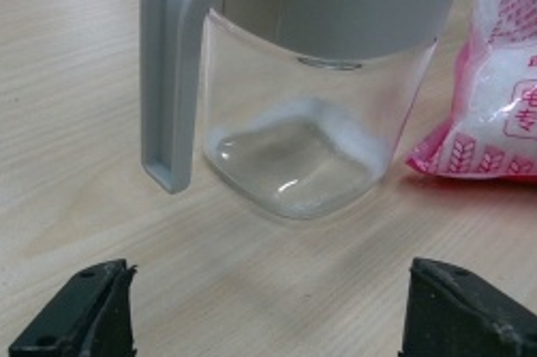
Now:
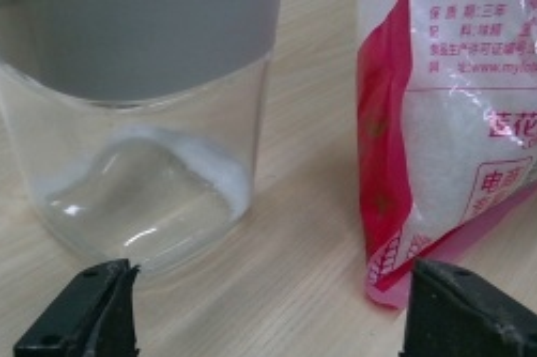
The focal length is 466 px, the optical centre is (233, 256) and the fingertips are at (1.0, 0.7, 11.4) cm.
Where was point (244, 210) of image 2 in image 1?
[383, 173]
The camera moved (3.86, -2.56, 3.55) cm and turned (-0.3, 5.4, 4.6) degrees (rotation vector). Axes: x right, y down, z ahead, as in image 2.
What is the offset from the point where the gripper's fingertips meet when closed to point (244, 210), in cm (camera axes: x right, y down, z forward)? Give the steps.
Match in image 1: (383, 173)
Lens distortion: small
Without the rotation = (383, 173) rotated by (0.3, -5.4, -4.6) degrees = (329, 163)
Disparity in x = 329 - 244 = 85 px
Pixels from centre = 329 - 233 = 96 px
Depth = (focal length × move right - pixels from centre × move ahead) / disparity = (466 × 3.86 - 96 × 3.55) / 85 = (1798.76 - 340.8) / 85 = 1457.96 / 85 = 17.2 cm
Right of the camera = (x - centre x) × depth / focal length = (244 - 233) × 17.2 / 466 = 0.4 cm
Down from the camera = (y - centre y) × depth / focal length = (210 - 256) × 17.2 / 466 = -1.7 cm
Offset = (right, down, depth) - fingertips = (0.4, -1.7, 17.2) - (1.0, 0.7, 11.4) = (-0.6, -2.4, 5.8) cm
Between the fingers? no
